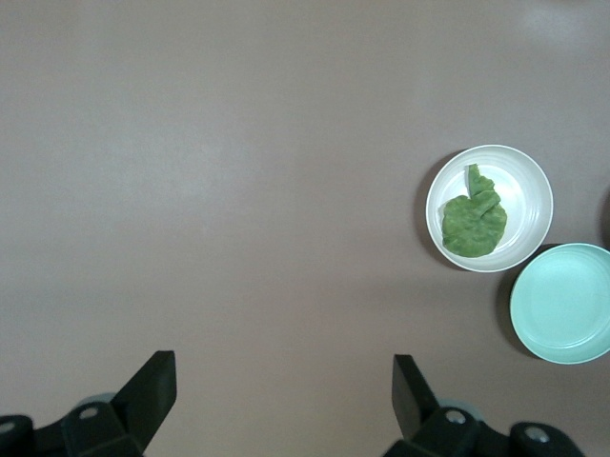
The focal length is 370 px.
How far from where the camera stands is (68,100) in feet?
1.887

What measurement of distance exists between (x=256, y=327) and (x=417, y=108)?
437 millimetres

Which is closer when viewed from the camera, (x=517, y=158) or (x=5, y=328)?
(x=517, y=158)

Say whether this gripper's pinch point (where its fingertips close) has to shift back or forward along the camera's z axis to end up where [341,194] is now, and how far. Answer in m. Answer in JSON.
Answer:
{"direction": "forward", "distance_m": 0.426}

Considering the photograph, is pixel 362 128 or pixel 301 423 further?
pixel 301 423

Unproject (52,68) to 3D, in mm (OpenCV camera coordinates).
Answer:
(-398, -257, 571)

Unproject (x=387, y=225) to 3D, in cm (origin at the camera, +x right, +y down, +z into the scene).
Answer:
(12.8, -1.2, 59.5)

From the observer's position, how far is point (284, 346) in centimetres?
61.3

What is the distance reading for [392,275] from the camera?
1.977 feet

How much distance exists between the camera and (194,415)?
623 millimetres

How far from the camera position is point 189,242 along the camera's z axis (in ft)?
1.957

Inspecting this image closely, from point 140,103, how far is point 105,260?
259mm

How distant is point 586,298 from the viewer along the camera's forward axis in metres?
0.600

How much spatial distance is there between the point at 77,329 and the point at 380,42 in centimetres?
67.5

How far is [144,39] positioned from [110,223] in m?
0.293

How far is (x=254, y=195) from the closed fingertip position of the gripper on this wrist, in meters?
0.449

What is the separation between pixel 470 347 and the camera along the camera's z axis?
2.015 ft

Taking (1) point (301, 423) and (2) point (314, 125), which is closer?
(2) point (314, 125)

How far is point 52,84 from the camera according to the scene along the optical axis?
573 millimetres

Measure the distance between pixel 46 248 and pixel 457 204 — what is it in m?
0.666

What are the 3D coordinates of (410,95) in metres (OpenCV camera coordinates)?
(0.160, -0.215, 0.576)

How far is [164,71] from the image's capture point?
572 millimetres

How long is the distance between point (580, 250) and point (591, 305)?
9.6 cm

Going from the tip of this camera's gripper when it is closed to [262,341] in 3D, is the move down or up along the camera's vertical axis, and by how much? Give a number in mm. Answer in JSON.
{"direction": "down", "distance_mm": 118}

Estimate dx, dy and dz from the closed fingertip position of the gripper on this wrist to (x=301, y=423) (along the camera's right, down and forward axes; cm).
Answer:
(0.0, 26.2, 46.0)
